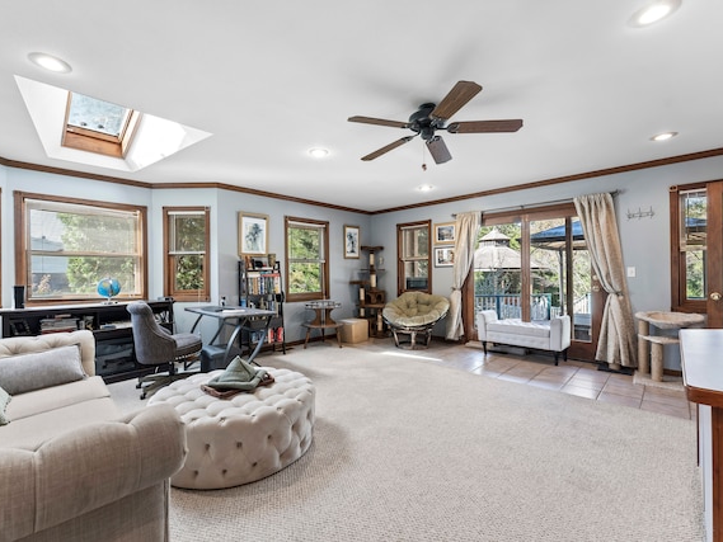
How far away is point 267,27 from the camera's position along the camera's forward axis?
5.78 ft

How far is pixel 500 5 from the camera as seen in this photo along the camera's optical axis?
1.66 m

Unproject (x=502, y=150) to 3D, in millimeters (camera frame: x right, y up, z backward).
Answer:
(1474, 1269, -3727)

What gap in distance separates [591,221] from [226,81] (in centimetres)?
455

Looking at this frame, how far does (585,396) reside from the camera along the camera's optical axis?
346 cm

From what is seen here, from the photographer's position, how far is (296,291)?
19.6 ft

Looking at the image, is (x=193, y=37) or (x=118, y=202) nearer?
(x=193, y=37)

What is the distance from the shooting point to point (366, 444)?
7.97 ft

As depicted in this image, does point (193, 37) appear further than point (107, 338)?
No

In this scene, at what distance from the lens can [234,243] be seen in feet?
16.4

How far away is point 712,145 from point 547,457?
371 centimetres

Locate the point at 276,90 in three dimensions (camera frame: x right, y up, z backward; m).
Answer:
(-0.60, 1.25, -2.39)

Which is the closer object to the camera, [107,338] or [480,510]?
[480,510]

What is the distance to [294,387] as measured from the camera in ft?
8.06

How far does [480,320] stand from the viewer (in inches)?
203

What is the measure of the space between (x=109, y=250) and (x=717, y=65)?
5.99 meters

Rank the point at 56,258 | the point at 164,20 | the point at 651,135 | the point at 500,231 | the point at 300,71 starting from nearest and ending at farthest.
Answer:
1. the point at 164,20
2. the point at 300,71
3. the point at 651,135
4. the point at 56,258
5. the point at 500,231

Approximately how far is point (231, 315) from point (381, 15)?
9.97 ft

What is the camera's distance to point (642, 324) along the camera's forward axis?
410 cm

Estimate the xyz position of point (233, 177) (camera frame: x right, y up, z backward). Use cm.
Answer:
(-169, 124, -450)

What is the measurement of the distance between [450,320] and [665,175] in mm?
3296

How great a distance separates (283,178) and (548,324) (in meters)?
4.16

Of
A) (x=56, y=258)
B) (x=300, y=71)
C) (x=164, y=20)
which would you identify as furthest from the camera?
(x=56, y=258)
